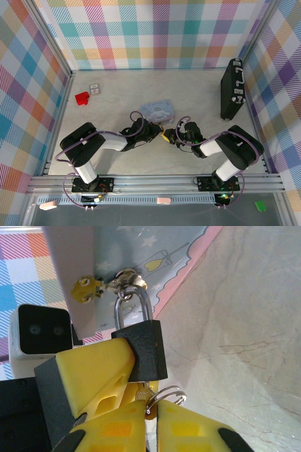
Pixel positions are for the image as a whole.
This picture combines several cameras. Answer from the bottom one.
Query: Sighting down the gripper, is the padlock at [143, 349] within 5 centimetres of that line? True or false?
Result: true
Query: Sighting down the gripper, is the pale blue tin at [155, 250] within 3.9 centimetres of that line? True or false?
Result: false
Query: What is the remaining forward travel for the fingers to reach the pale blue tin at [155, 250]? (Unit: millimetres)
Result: 31 millimetres
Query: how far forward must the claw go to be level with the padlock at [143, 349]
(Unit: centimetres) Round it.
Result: 1 centimetre
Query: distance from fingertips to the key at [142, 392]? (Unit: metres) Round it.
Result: 0.01 metres
